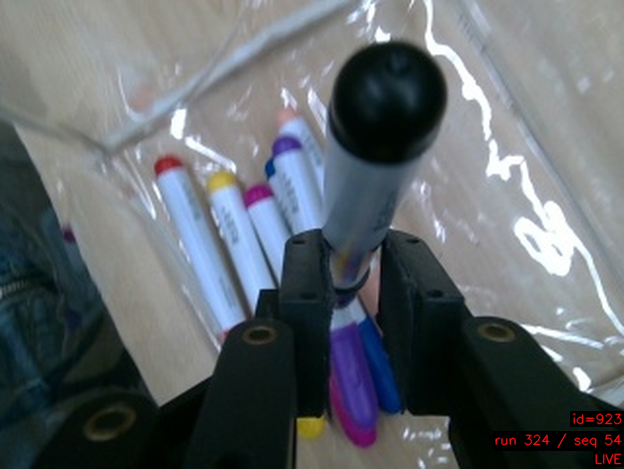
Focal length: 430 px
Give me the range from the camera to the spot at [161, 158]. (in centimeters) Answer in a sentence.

The spot at [161, 158] appears at a camera distance of 21.0 centimetres.

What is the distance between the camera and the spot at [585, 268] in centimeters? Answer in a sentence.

The spot at [585, 268] appears at a camera distance of 21.0 centimetres.

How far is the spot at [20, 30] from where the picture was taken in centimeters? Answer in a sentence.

The depth of the spot at [20, 30] is 22.6 centimetres.

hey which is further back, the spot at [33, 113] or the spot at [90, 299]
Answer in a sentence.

Between the spot at [33, 113] and the spot at [90, 299], the object deeper in the scene is the spot at [90, 299].

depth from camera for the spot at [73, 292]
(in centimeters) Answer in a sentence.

The camera sees the spot at [73, 292] at a depth of 26.3 centimetres.

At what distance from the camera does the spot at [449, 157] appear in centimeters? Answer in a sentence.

From the viewpoint of this photo, the spot at [449, 157] is 21.5 centimetres away.

